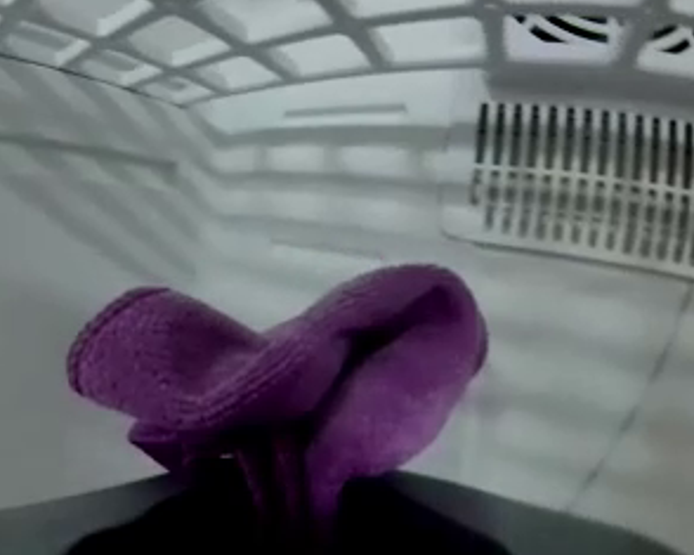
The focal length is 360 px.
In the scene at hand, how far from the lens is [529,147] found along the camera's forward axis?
117 millimetres

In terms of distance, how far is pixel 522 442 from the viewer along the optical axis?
119 millimetres

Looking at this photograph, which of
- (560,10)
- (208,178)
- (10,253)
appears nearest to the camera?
(560,10)

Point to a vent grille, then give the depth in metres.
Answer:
(593, 178), 0.109 metres

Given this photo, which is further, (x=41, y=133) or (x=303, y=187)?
(x=303, y=187)

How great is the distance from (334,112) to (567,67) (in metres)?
0.091

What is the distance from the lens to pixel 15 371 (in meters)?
0.098

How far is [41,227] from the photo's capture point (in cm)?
10.4

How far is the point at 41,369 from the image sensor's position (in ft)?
0.354

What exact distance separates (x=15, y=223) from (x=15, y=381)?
0.061 metres

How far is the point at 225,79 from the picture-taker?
13.3 centimetres

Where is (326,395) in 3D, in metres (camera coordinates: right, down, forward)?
(-0.004, 0.029, 0.083)

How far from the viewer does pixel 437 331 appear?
8.3 centimetres

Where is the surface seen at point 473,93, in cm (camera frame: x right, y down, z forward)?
(4.8, -6.7, 12.2)

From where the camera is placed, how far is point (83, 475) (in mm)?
124

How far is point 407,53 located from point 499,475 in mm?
149

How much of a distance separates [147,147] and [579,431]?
0.207m

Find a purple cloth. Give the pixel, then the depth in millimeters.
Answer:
[289, 369], 78 millimeters

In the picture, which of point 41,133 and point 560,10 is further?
point 41,133
